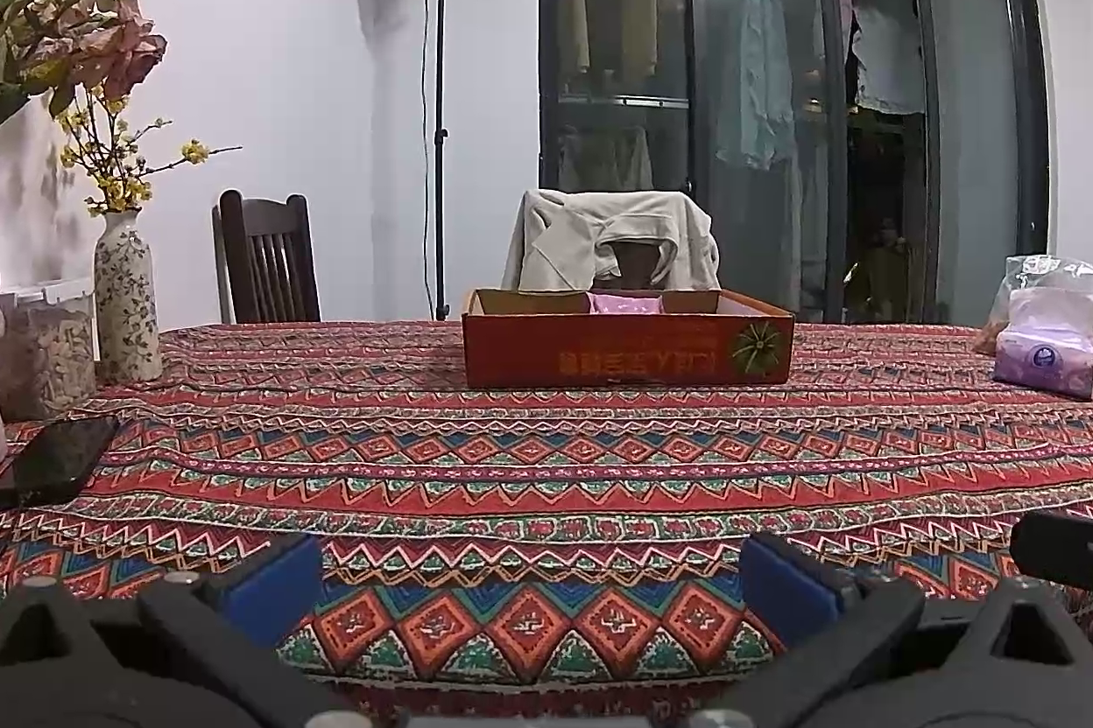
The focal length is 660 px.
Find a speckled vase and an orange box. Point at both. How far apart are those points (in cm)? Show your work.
Speckled vase: pixel (126, 318), depth ~ 58.7 cm
Orange box: pixel (724, 337), depth ~ 59.6 cm
Gap in the image plane ~ 60.4 cm
Depth gap = 59.6 - 58.7 = 0.9 cm
Distance = sqrt(gap in the image plane**2 + depth gap**2) = sqrt(60.4**2 + 0.9**2) = 60.4 cm
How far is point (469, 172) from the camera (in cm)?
211.2
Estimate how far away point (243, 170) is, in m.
1.119
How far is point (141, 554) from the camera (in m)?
0.277
